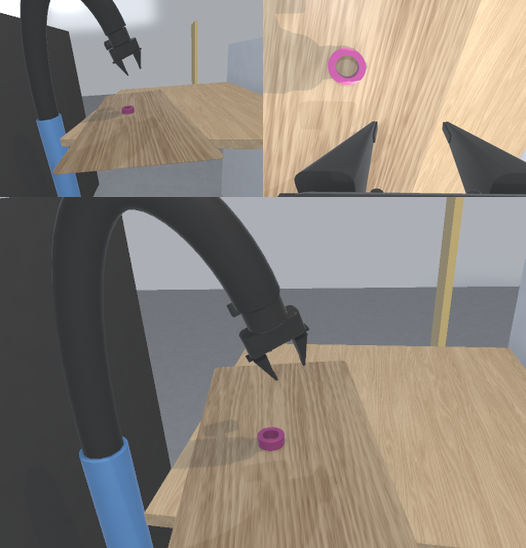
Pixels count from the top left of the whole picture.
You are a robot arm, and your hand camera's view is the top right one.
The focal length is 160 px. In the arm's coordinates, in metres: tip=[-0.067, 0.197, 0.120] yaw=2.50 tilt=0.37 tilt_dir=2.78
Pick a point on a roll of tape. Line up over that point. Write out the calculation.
Roll of tape: pixel (349, 78)
Spot straight below the gripper: (369, 84)
Offset right in the image ≈ -0.033 m
Offset up in the image ≈ 0.014 m
Image right, in the arm's axes = (cos(yaw), sin(yaw)) = (cos(2.50), sin(2.50)) = (-0.801, 0.598)
Image up, in the arm's axes = (-sin(yaw), cos(yaw)) = (-0.598, -0.801)
Move = offset right * image right + offset up * image up = -0.033 * (-0.801, 0.598) + 0.014 * (-0.598, -0.801) = (0.018, -0.031) m
Target = tip + move = (-0.067, 0.197) + (0.018, -0.031) = (-0.049, 0.166) m
Length of the move = sqrt(0.018^2 + (-0.031)^2) = 0.036 m
Lined up to begin with (within 0.02 m)? 0.036 >= 0.02, so no
